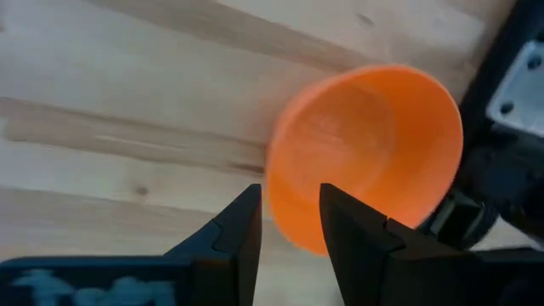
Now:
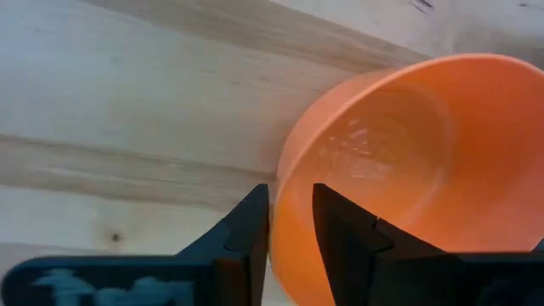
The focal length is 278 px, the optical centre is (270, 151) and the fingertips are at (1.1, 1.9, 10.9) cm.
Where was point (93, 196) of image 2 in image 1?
[125, 158]
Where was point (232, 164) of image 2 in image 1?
[234, 135]
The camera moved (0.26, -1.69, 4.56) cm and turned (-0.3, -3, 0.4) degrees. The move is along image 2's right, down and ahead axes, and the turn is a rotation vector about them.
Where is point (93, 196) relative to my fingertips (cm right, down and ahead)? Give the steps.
Match in image 1: (125, 158)
Lens distortion: small
With the camera's turn undone = (125, 158) rotated by (0.3, 3, -0.4) degrees = (143, 157)
Parallax in x = 143 - 93 = 50 px
Pixels from centre = 143 - 270 = -127 px
Depth = (focal length · move right - pixels from centre · move ahead) / parallax = (278 · 0.26 - (-127) · 4.56) / 50 = (72.28 - (-579.12)) / 50 = 651.4 / 50 = 13.0 cm
Right of the camera ≈ -8.4 cm
Down from the camera ≈ 2.2 cm
From the fingertips = (right, down, depth) - fingertips = (-8.4, 2.2, 13.0) - (1.1, 1.9, 10.9) = (-9.5, 0.3, 2.1) cm
Between the fingers? no
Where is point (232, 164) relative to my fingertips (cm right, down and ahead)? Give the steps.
Match in image 1: (234, 135)
Lens distortion: small
With the camera's turn undone = (234, 135) rotated by (0.3, 3, -0.4) degrees = (249, 134)
Parallax in y = 134 - 164 = -30 px
Pixels from centre = 134 - 151 = -17 px
Depth = (focal length · move down - pixels from centre · move ahead) / parallax = (278 · (-1.69) - (-17) · 4.56) / (-30) = (-469.82 - (-77.52)) / (-30) = -392.3 / (-30) = 13.1 cm
Right of the camera = (x - centre x) · depth / focal length = (232 - 270) · 13.1 / 278 = -1.8 cm
Down from the camera = (y - centre y) · depth / focal length = (164 - 151) · 13.1 / 278 = 0.6 cm
From the fingertips = (right, down, depth) - fingertips = (-1.8, 0.6, 13.1) - (1.1, 1.9, 10.9) = (-2.9, -1.3, 2.2) cm
Between the fingers? no
